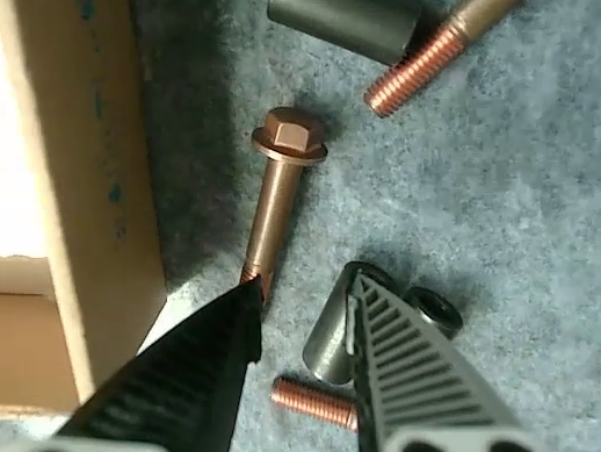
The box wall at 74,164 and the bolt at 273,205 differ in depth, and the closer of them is the box wall.
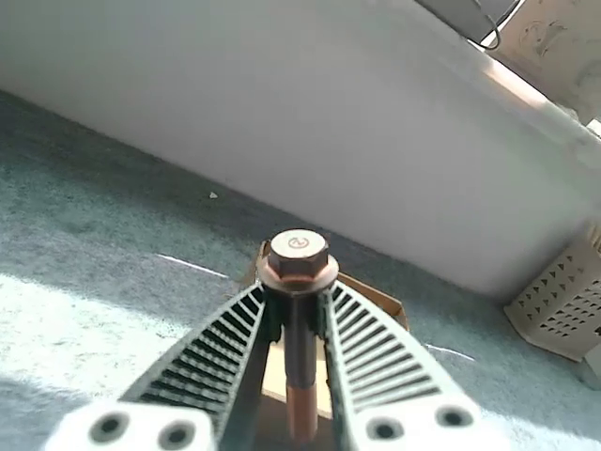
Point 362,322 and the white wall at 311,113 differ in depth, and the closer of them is point 362,322.
